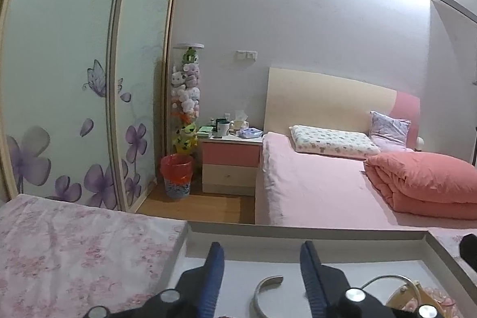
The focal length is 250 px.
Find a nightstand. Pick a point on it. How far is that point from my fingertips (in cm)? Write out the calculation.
Where the fingertips would meet: at (262, 253), depth ≈ 13.1 cm
Nightstand: at (230, 159), depth ≈ 182.8 cm
Forward = object depth - fingertip depth = 182.8 - 13.1 = 169.7 cm
Right of the fingertips ≈ -23.6 cm
Down from the fingertips ≈ -25.1 cm
Straight-line distance = sqrt(forward^2 + right^2 + down^2) = sqrt(169.7^2 + (-23.6)^2 + (-25.1)^2) = 173.2 cm
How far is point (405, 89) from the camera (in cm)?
192.3
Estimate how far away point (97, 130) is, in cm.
108.0
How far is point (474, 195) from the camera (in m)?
0.94
